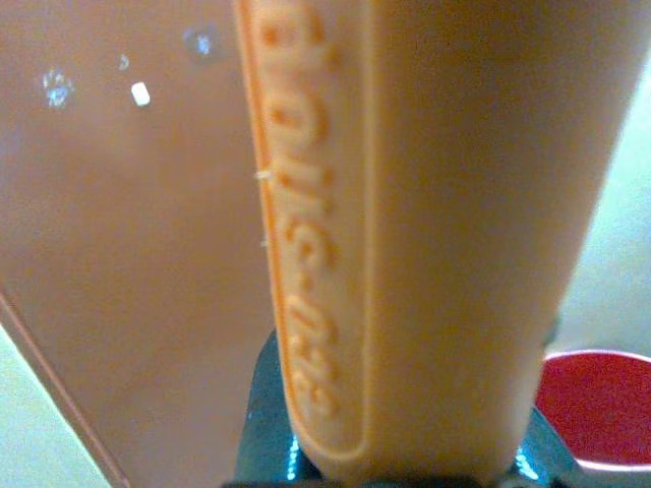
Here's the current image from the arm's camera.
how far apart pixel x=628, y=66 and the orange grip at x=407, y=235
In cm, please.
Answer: approx. 2.9cm
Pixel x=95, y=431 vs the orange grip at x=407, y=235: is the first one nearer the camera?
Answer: nope
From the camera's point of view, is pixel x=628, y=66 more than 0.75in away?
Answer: yep
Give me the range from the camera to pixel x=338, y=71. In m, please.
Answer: approx. 0.045m
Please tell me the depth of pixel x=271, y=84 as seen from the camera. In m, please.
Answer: approx. 0.049m
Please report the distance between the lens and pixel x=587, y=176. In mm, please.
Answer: approx. 48mm
